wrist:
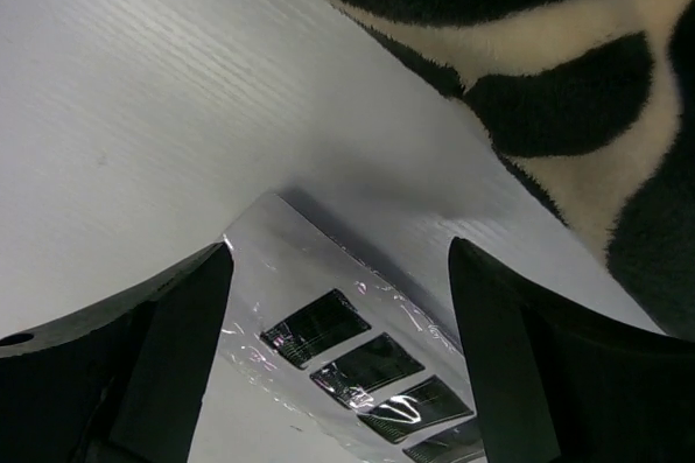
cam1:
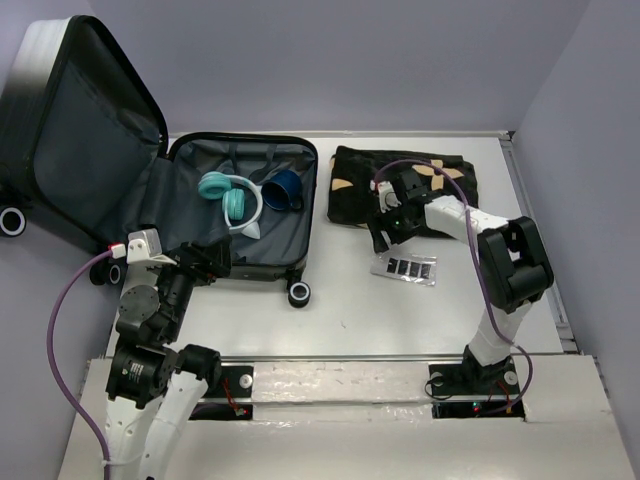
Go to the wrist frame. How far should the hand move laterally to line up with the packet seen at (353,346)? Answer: right by 0.4 centimeters
